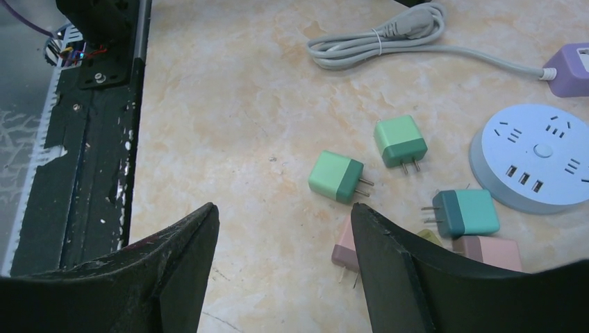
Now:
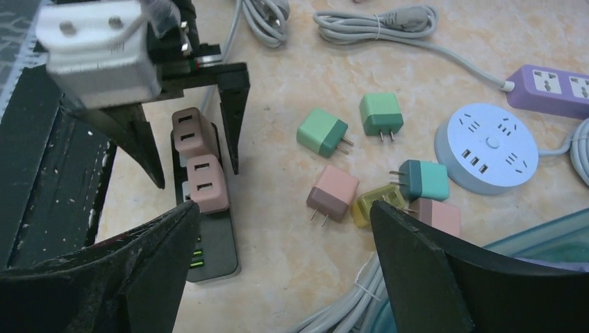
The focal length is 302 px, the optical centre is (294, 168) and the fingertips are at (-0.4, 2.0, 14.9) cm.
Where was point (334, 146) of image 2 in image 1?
[352, 191]
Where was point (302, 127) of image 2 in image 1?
[312, 175]
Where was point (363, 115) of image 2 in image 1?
[379, 146]
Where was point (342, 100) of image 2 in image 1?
[354, 133]
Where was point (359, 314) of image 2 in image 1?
out of view
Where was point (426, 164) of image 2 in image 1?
[463, 192]
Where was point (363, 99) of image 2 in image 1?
[376, 128]
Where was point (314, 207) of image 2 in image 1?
[342, 265]
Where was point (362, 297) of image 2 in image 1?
out of view
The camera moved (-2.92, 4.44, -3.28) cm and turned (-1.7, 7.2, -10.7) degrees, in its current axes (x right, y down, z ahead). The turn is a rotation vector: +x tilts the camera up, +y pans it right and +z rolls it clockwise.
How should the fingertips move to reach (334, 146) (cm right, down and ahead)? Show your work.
Same point in image 1: (352, 191)
Lens distortion: small
Corrected for the turn = (352, 191) rotated by (1.7, -7.2, 10.7) degrees = (309, 188)
Shift in y = 188 − 146 = 42 px
Pixels from centre = 188 − 168 = 20 px
Depth = (focal length × move down − pixels from centre × move ahead) / shift = (302 × 4.44 − 20 × (-3.28)) / 42 = (1340.88 − (-65.6)) / 42 = 1406.48 / 42 = 33.5 cm
Right of the camera = (x − centre x) × depth / focal length = (334 − 294) × 33.5 / 302 = 4.4 cm
Down from the camera = (y − centre y) × depth / focal length = (146 − 168) × 33.5 / 302 = -2.4 cm
Offset = (right, down, depth) − fingertips = (4.4, -2.4, 33.5) − (-0.4, 2.0, 14.9) = (4.8, -4.4, 18.6) cm
Would the fingertips close on that exact spot? no
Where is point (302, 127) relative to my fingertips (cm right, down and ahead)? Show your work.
Same point in image 1: (312, 175)
Lens distortion: small
Corrected for the turn = (312, 175) rotated by (1.7, -7.2, 10.7) degrees = (273, 166)
Shift in y = 166 − 127 = 39 px
Pixels from centre = 166 − 168 = -2 px
Depth = (focal length × move down − pixels from centre × move ahead) / shift = (302 × 4.44 − (-2) × (-3.28)) / 39 = (1340.88 − 6.56) / 39 = 1334.32 / 39 = 34.2 cm
Right of the camera = (x − centre x) × depth / focal length = (302 − 294) × 34.2 / 302 = 0.9 cm
Down from the camera = (y − centre y) × depth / focal length = (127 − 168) × 34.2 / 302 = -4.6 cm
Offset = (right, down, depth) − fingertips = (0.9, -4.6, 34.2) − (-0.4, 2.0, 14.9) = (1.3, -6.6, 19.3) cm
Would the fingertips close on that exact spot? no
